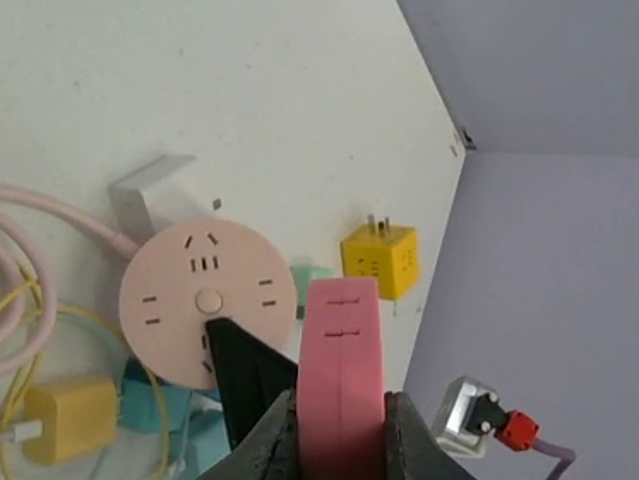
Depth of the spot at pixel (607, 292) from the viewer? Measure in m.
0.846

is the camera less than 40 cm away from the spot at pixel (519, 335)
No.

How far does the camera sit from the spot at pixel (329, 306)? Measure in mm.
150

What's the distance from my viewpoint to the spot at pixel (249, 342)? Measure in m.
0.376

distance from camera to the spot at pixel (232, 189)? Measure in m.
0.521

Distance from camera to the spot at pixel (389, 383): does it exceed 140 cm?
No.

